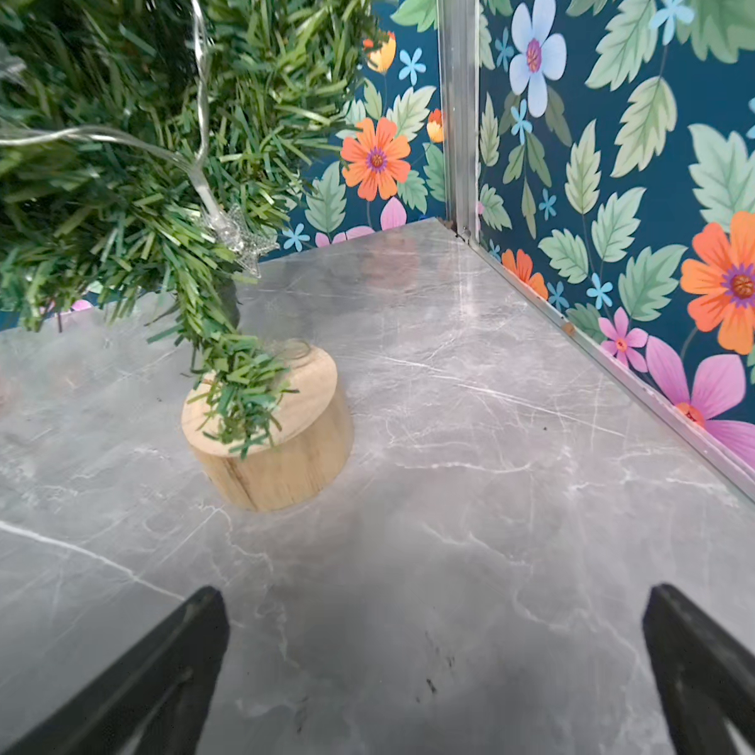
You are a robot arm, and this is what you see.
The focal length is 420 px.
Query: Gripper needs to go left or right to reach the star located at column 245, row 246?
Result: left
Query: How far away along the pointing direction is the star located at column 245, row 246 from the gripper fingertips, in mm? A rough figure will do.
Result: 97 millimeters
Query: Using the camera on my hand, how far up or down is the star located at column 245, row 246 from where I point, in mm? A rough figure will do.
Result: up by 55 millimeters
